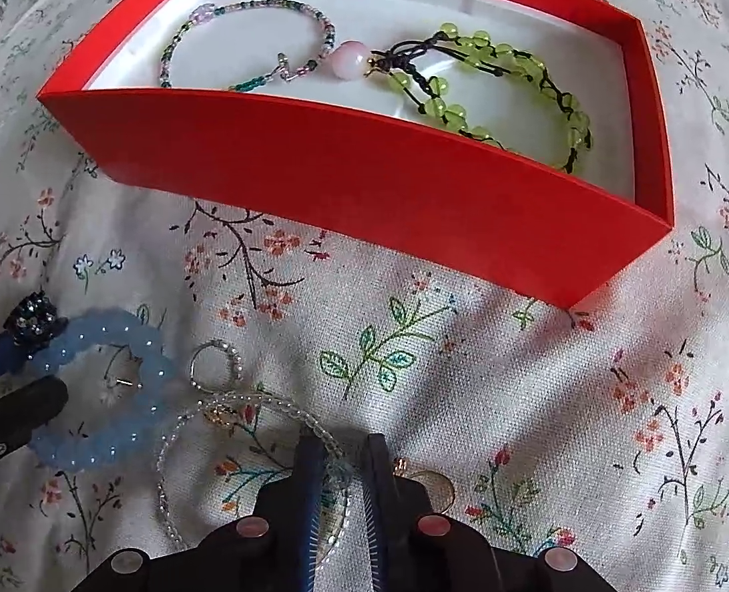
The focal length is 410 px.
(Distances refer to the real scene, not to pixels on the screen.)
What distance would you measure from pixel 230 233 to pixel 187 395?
5.4cm

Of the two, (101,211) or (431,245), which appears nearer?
(431,245)

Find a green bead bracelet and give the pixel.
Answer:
[495, 81]

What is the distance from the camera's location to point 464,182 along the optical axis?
8.4 cm

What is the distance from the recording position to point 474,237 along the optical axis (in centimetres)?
10.3

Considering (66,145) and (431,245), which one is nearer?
(431,245)

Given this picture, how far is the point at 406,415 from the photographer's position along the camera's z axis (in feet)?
0.374

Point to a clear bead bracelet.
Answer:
(182, 474)

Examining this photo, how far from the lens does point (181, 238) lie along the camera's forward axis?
0.133 meters

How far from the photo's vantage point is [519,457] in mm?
107

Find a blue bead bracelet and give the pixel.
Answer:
(121, 395)

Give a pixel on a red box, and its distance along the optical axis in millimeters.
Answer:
(342,174), 97 millimeters

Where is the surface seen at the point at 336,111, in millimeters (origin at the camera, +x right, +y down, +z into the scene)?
(-5, -37, 77)

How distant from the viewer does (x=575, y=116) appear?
0.097 m

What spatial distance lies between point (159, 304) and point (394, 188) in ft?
0.286

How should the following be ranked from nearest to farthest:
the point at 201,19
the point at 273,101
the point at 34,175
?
the point at 273,101 < the point at 201,19 < the point at 34,175

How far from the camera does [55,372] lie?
0.404ft

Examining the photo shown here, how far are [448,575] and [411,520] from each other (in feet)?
0.061

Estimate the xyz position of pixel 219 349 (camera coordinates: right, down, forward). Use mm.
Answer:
(-45, 16, 121)

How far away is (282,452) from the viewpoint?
112mm

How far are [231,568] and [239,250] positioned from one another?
9.6 cm

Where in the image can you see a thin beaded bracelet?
(248,41)

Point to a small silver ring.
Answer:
[215, 364]
